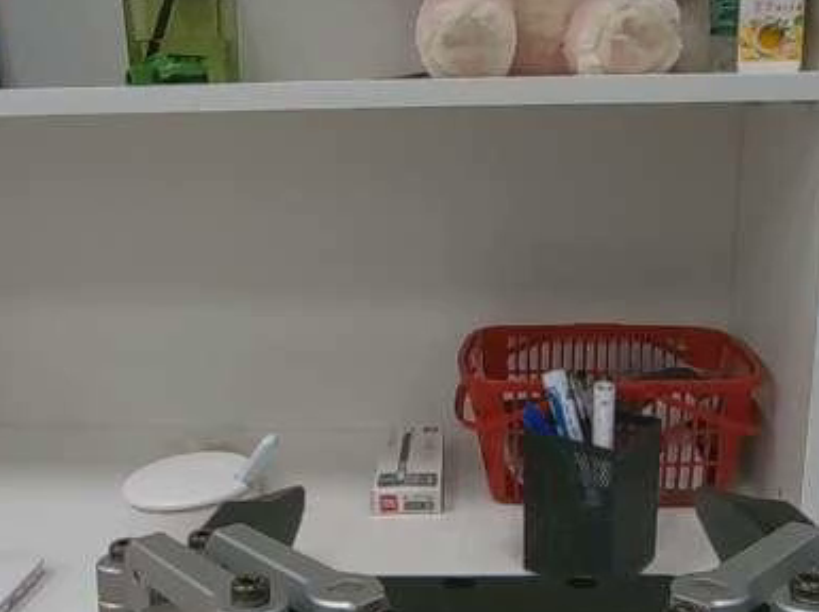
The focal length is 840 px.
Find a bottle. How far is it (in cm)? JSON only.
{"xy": [179, 24], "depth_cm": 75.3}
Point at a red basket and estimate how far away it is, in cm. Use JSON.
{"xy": [707, 411], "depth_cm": 66.6}
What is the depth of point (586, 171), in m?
0.797
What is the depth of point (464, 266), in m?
0.828
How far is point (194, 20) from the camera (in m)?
0.749
